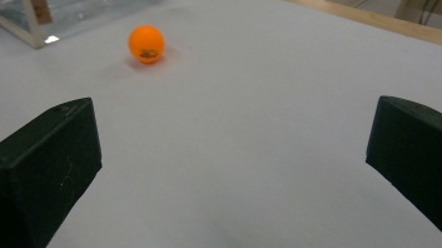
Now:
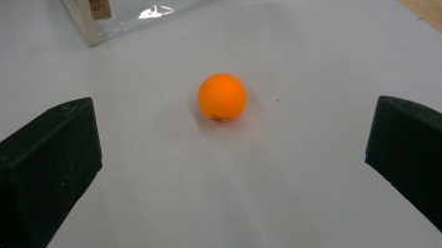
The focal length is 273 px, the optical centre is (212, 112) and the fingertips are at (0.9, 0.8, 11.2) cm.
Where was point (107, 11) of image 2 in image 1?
[48, 17]
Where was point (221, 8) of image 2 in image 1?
[138, 15]
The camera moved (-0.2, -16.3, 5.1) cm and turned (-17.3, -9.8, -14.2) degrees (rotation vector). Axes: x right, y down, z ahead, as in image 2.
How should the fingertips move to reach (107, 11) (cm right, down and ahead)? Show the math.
Same point in image 1: (48, 17)
Lens distortion: small
With the camera's turn undone = (48, 17) rotated by (17.3, 9.8, 14.2) degrees = (123, -114)
Shift in y = -114 − 11 = -125 px
Pixels from centre = -114 − 112 = -226 px
Depth = (focal length × move down − pixels from centre × move ahead) ÷ shift = (273 × (-16.3) − (-226) × 5.1) ÷ (-125) = (-4449.9 − (-1152.6)) ÷ (-125) = -3297.3 ÷ (-125) = 26.4 cm
Right of the camera = (x − centre x) × depth ÷ focal length = (107 − 212) × 26.4 ÷ 273 = -10.2 cm
Down from the camera = (y − centre y) × depth ÷ focal length = (11 − 112) × 26.4 ÷ 273 = -9.8 cm
Offset = (right, down, depth) − fingertips = (-10.2, -9.8, 26.4) − (0.9, 0.8, 11.2) = (-11.1, -10.6, 15.2) cm
Is that point where the fingertips would close? no
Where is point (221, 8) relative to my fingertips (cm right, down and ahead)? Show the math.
Same point in image 1: (138, 15)
Lens distortion: small
With the camera's turn undone = (138, 15) rotated by (17.3, 9.8, 14.2) degrees = (218, -100)
Shift in y = -100 − 8 = -108 px
Pixels from centre = -100 − 112 = -212 px
Depth = (focal length × move down − pixels from centre × move ahead) ÷ shift = (273 × (-16.3) − (-212) × 5.1) ÷ (-108) = (-4449.9 − (-1081.2)) ÷ (-108) = -3368.7 ÷ (-108) = 31.2 cm
Right of the camera ≈ 0.9 cm
Down from the camera ≈ -12.0 cm
Offset = (right, down, depth) − fingertips = (0.9, -12.0, 31.2) − (0.9, 0.8, 11.2) = (0.0, -12.8, 20.0) cm
Is that point where the fingertips would close? no
